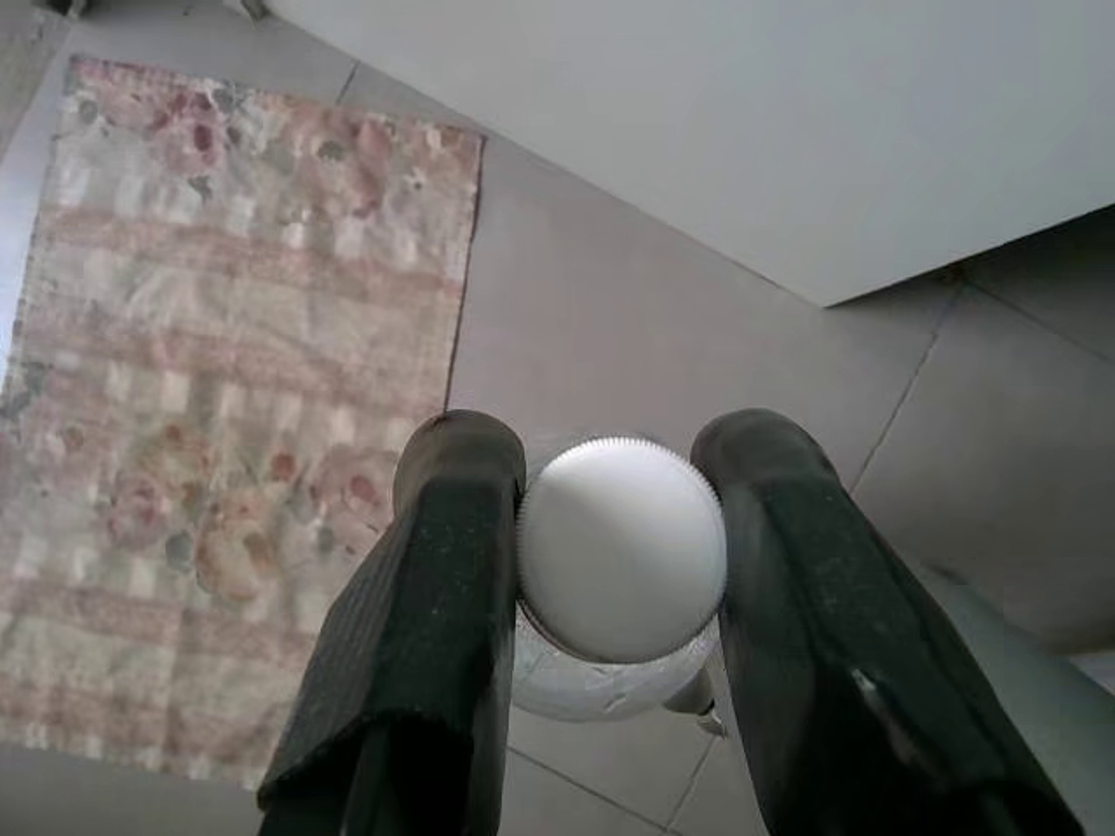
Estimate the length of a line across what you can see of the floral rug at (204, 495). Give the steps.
True size ~ 61.6 cm
Edges: (151, 770), (282, 94)
Size in pixels = sqrt((282 - 151)**2 + (770 - 94)**2) = 689 px
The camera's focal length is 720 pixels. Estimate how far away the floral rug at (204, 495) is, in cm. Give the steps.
Depth = focal length * true size / size in pixels = 720 * 61.6 / 689 = 64.4 cm
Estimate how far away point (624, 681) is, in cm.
9.6
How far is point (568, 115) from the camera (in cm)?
51.5
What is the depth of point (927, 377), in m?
0.658
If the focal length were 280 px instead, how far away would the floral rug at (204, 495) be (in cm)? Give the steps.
Depth = focal length * true size / size in pixels = 280 * 61.6 / 689 = 25.0 cm
